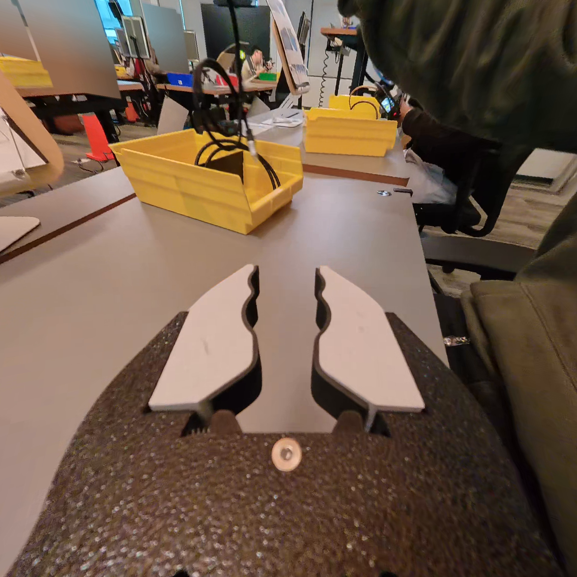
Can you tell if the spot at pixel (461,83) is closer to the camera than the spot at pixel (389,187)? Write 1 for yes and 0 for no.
1
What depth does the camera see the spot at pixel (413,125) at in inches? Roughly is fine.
36 in
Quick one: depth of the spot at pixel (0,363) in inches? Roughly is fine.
9 in
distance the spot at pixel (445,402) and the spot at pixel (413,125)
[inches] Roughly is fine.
46 in
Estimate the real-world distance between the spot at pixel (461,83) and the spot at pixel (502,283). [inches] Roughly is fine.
10 in
